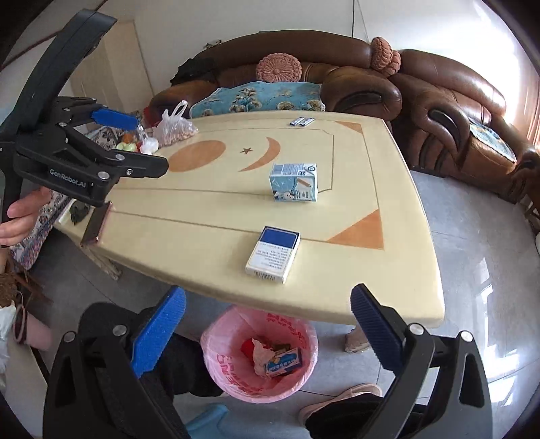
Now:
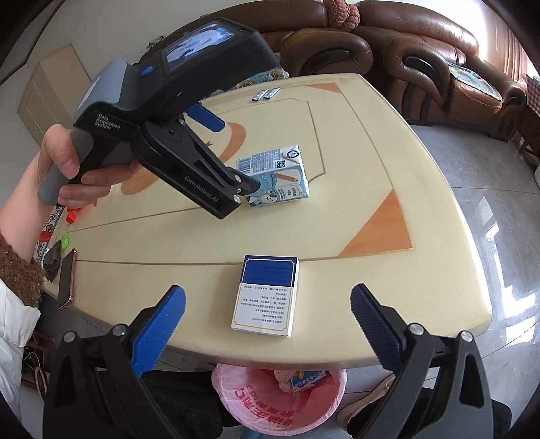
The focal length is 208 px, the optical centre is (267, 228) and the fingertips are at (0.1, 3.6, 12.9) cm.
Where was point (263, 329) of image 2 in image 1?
[267, 270]
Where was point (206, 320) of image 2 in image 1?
[224, 265]
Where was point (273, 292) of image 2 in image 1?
[279, 249]
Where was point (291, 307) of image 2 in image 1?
[289, 262]
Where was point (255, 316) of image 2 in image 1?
[264, 262]
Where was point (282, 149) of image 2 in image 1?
[305, 164]
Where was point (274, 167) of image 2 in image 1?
[297, 174]
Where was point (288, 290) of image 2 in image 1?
[289, 250]
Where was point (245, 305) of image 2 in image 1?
[258, 254]
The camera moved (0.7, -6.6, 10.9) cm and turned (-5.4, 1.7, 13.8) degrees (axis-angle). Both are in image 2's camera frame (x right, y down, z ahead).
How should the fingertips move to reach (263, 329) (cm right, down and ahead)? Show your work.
Same point in image 1: (267, 270)
Lens distortion: too large to triangulate
Estimated depth: about 18.8 cm
Right of the camera: about -0.4 cm
Down from the camera: about 10.0 cm
Offset = (right, down, depth) - fingertips = (-0.4, 10.0, 18.8) - (0.1, 3.6, 12.9) = (-0.5, 6.4, 5.9) cm
Would the fingertips close on that exact spot? no
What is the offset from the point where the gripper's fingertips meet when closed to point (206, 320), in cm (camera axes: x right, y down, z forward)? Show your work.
Same point in image 1: (224, 265)
Lens distortion: too large to triangulate
Estimated depth: about 22.9 cm
Right of the camera: about -7.5 cm
Down from the camera: about 11.3 cm
Offset = (right, down, depth) - fingertips = (-7.5, 11.3, 22.9) - (0.1, 3.6, 12.9) = (-7.6, 7.7, 10.0) cm
Would the fingertips close on that exact spot? no
